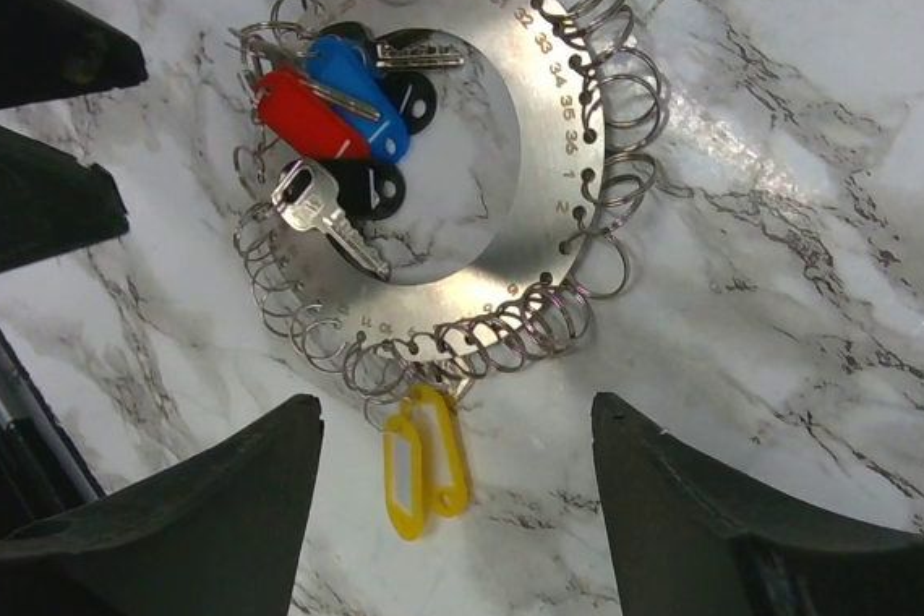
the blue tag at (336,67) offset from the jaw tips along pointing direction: 5 in
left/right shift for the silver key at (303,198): left: 2 in
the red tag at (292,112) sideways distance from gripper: left: 2 in
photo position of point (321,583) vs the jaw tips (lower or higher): lower
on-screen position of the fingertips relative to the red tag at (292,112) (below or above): below
